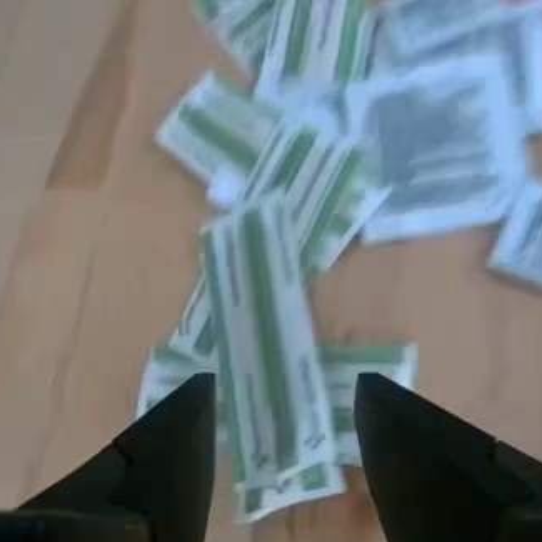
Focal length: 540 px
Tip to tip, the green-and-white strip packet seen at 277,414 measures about 3.5in.
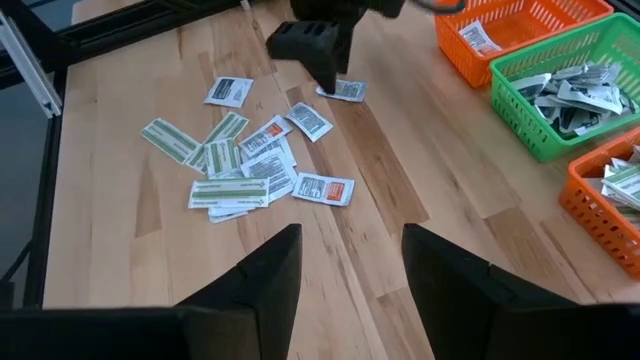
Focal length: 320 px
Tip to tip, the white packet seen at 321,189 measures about 2.4in.
